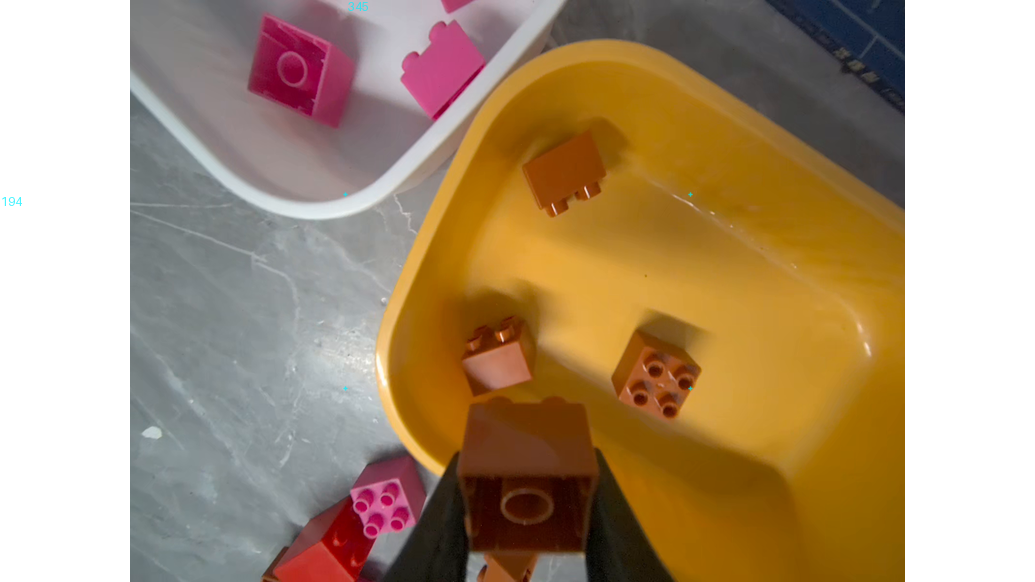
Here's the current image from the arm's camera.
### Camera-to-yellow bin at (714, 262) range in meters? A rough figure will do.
0.17 meters.

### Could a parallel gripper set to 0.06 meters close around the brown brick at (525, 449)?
Yep.

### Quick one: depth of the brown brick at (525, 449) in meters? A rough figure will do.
0.08 meters.

